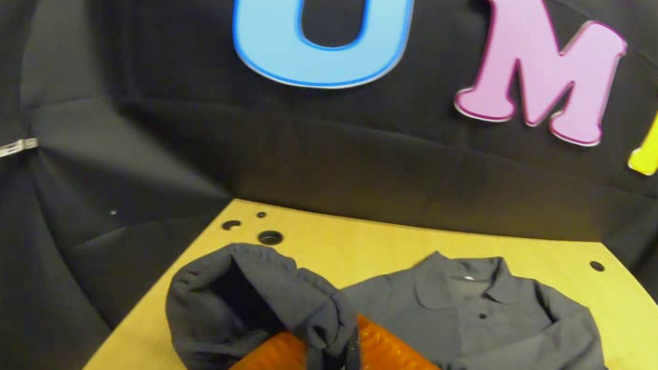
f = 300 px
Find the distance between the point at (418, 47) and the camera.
41.6 cm
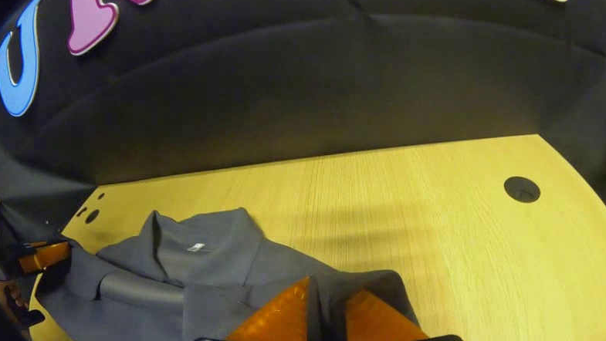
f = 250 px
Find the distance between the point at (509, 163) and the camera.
26.6 cm
